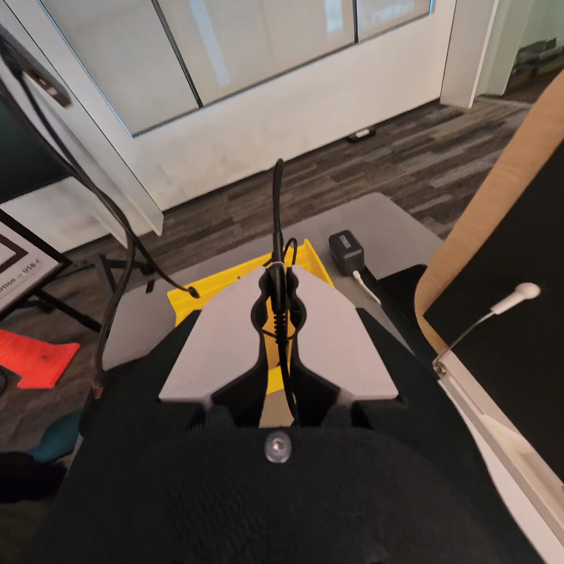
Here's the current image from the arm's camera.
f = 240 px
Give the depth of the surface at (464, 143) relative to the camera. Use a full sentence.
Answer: From where the picture was taken, the surface at (464, 143) is about 197.7 cm away.
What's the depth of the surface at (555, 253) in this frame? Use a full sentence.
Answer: The range from the camera to the surface at (555, 253) is 13.9 cm.
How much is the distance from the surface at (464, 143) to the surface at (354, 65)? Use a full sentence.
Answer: A straight line from the surface at (464, 143) to the surface at (354, 65) would be 125.5 cm long.
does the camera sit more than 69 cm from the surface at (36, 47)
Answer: yes
